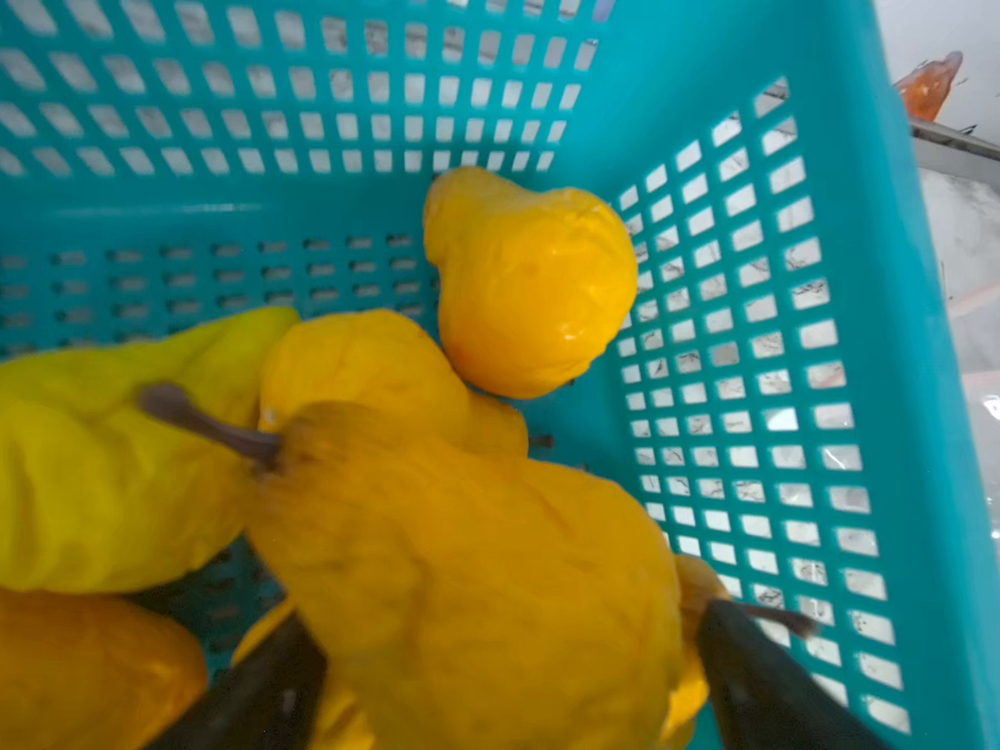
Query: How far must I push the gripper forward so the fingertips line up with the teal basket at <167, 165> in millimetres?
Result: 92 millimetres.
Query: Should you shift left or right to be lined up with the teal basket at <167, 165>?
Result: Left.
Query: How far vertically does the teal basket at <167, 165> sit from the gripper's forward line, in the gripper's own frame in millimetres?
Result: Up: 85 millimetres.
